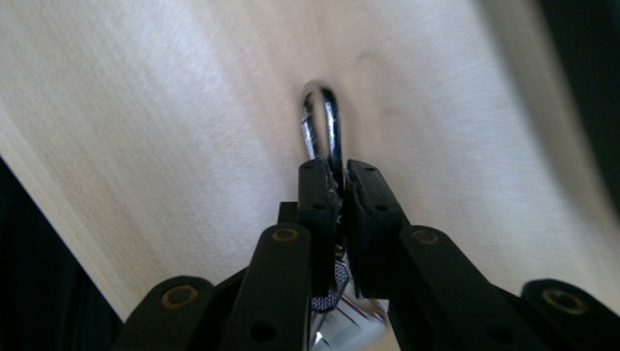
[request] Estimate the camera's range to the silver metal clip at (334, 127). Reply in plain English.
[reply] The distance from the camera to the silver metal clip at (334, 127) is 11.2 centimeters.
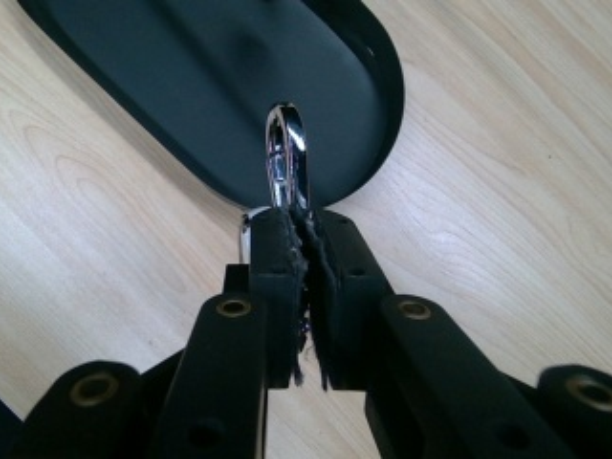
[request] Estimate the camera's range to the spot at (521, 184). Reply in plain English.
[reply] The distance from the camera to the spot at (521, 184) is 31.4 centimeters.
